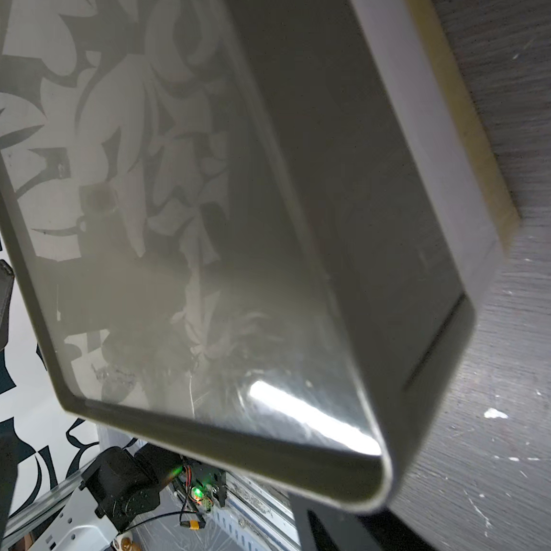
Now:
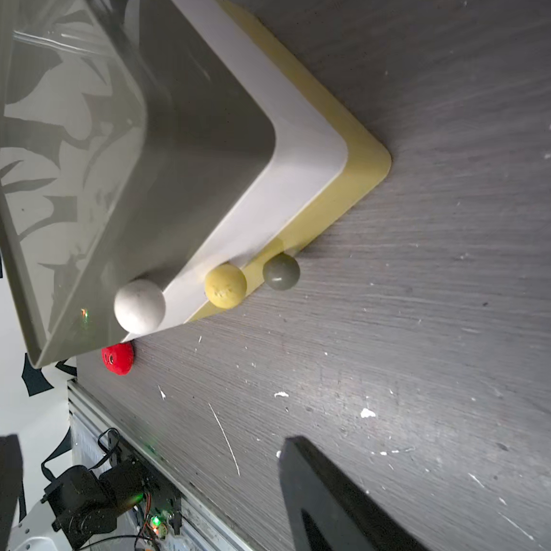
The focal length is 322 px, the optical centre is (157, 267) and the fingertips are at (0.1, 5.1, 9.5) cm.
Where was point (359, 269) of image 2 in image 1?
[510, 240]
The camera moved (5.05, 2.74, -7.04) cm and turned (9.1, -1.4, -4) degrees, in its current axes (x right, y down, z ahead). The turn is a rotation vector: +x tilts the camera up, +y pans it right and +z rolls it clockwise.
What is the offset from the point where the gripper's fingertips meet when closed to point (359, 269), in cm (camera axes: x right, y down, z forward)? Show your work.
Same point in image 1: (510, 240)
Lens distortion: small
Without the rotation = (510, 240) rotated by (-9.1, 1.4, 4) degrees = (529, 317)
Shift in x = 529 - 359 = 170 px
Pixels from centre = 529 - 157 = 372 px
Depth = (focal length * move right - pixels from centre * move ahead) / shift = (322 * 5.05 - 372 * (-7.04)) / 170 = (1626.1 - (-2618.88)) / 170 = 4244.98 / 170 = 25.0 cm
Right of the camera = (x - centre x) * depth / focal length = (359 - 157) * 25.0 / 322 = 15.7 cm
Down from the camera = (y - centre y) * depth / focal length = (269 - 267) * 25.0 / 322 = 0.2 cm
Offset = (right, down, depth) - fingertips = (15.7, 0.2, 25.0) - (0.1, 5.1, 9.5) = (15.6, -4.9, 15.5) cm
Is that point where the fingertips would close? no
